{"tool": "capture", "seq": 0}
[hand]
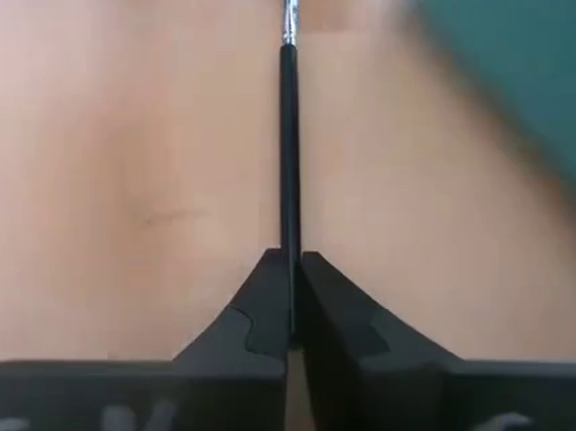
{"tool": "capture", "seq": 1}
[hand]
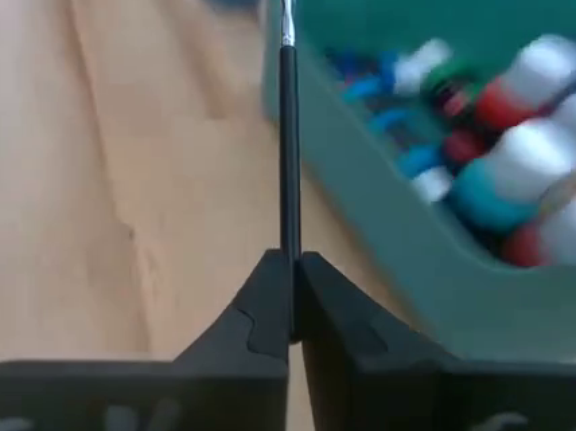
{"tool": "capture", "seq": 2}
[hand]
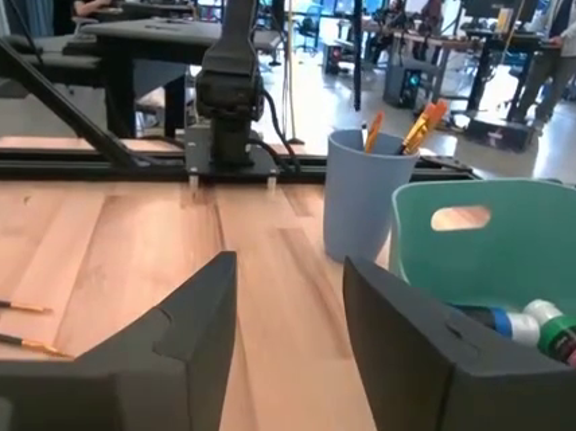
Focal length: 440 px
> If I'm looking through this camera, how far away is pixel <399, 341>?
3.1 inches.
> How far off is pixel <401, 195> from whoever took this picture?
12.5 inches.
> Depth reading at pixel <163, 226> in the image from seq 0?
4.6 inches.
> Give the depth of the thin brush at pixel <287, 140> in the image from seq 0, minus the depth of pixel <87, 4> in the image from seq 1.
-7.4 inches.
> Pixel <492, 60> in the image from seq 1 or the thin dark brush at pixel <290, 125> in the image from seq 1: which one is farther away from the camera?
Pixel <492, 60> in the image from seq 1.
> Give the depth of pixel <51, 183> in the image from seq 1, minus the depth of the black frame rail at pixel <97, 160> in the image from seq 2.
-13.8 inches.
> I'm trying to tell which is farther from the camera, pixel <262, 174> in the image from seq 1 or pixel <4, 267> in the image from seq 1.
Pixel <262, 174> in the image from seq 1.
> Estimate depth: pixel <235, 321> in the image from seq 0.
2.8 inches.
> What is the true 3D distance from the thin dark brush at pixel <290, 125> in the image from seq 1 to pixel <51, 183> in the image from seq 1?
6.3 inches.
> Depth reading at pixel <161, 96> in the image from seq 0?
5.6 inches.
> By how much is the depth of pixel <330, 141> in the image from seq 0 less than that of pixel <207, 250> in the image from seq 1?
3.5 inches.
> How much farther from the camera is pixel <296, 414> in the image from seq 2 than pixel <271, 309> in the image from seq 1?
8.1 inches.
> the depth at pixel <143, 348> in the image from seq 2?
2.4 inches.
